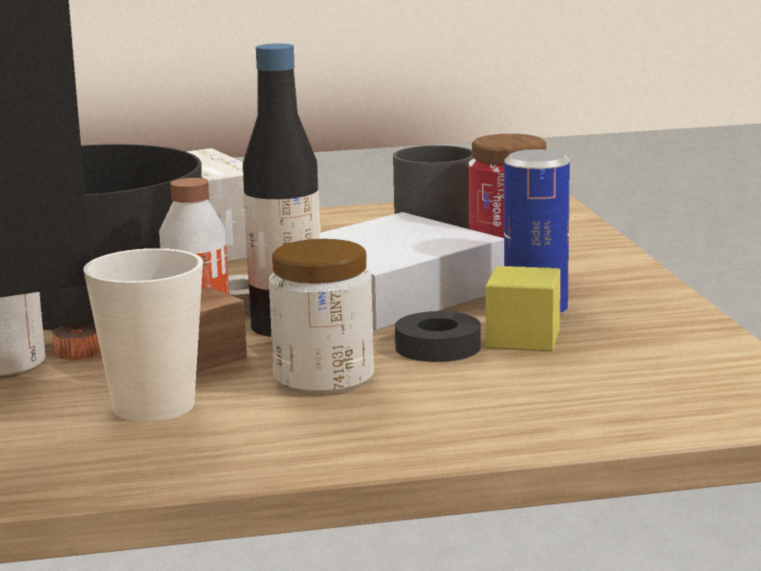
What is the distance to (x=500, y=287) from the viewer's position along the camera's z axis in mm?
1203

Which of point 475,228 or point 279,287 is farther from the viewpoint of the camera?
point 475,228

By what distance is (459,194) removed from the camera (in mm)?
1432

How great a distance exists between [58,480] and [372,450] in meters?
0.20

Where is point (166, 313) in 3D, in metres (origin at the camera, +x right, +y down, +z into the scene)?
(-0.146, 0.019, 1.065)

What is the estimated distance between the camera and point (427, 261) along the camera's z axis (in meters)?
1.29

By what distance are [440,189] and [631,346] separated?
0.937 feet

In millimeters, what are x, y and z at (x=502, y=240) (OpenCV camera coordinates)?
(106, -39, 1347)

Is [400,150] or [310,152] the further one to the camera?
[400,150]

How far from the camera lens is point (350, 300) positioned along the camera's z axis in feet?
3.65

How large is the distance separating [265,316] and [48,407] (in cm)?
20.9

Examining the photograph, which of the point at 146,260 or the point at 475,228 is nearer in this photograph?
the point at 146,260

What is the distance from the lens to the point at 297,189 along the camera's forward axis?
4.018 ft

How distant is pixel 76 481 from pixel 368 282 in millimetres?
261

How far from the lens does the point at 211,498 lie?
0.97 meters

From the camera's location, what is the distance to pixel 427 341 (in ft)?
3.90

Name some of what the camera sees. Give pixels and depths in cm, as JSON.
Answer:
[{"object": "cube", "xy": [522, 308], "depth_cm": 120.4}, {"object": "jar", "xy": [321, 316], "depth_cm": 110.9}]

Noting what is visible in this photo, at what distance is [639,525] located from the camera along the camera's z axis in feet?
9.32
